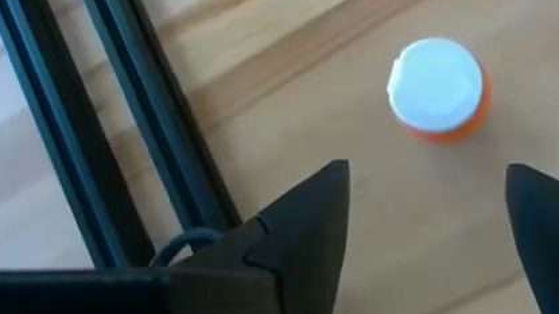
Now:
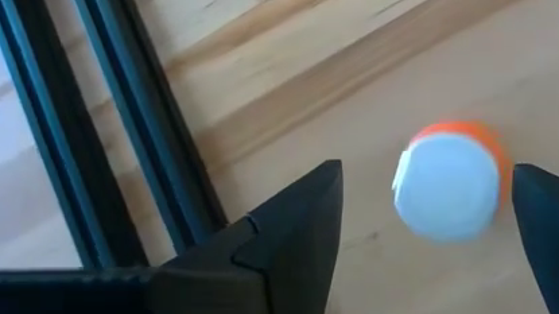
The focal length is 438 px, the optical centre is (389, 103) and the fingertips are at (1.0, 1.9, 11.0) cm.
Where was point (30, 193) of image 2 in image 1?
[23, 154]
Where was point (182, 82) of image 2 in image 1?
[174, 44]
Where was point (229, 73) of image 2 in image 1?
[221, 34]
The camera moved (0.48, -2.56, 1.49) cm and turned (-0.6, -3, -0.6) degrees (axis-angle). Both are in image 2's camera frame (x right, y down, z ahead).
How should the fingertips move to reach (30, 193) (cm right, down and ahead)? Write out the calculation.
Match in image 1: (23, 154)
Lens distortion: small
Without the rotation = (23, 154) rotated by (0.6, 3, 0.6) degrees = (60, 144)
Disparity in y = 144 - 193 = -49 px
Pixels from centre = 144 - 103 = 41 px
Depth = (focal length * move down - pixels from centre * move ahead) / disparity = (438 * (-2.56) - 41 * 1.49) / (-49) = (-1121.28 - 61.09) / (-49) = -1182.37 / (-49) = 24.1 cm
Right of the camera ≈ -20.0 cm
Down from the camera ≈ 5.0 cm
Offset = (right, down, depth) - fingertips = (-20.0, 5.0, 24.1) - (1.0, 1.9, 11.0) = (-21.0, 3.1, 13.1) cm
Between the fingers? no
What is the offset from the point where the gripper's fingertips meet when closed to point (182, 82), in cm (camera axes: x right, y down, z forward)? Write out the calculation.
Match in image 1: (174, 44)
Lens distortion: small
Without the rotation = (174, 44) rotated by (0.6, 3, 0.6) degrees = (202, 39)
Disparity in y = 39 - 82 = -43 px
Pixels from centre = 39 - 103 = -64 px
Depth = (focal length * move down - pixels from centre * move ahead) / disparity = (438 * (-2.56) - (-64) * 1.49) / (-43) = (-1121.28 - (-95.36)) / (-43) = -1025.92 / (-43) = 23.9 cm
Right of the camera = (x - centre x) * depth / focal length = (182 - 389) * 23.9 / 438 = -11.3 cm
Down from the camera = (y - centre y) * depth / focal length = (82 - 103) * 23.9 / 438 = -1.1 cm
Offset = (right, down, depth) - fingertips = (-11.3, -1.1, 23.9) - (1.0, 1.9, 11.0) = (-12.3, -3.0, 12.9) cm
Between the fingers? no
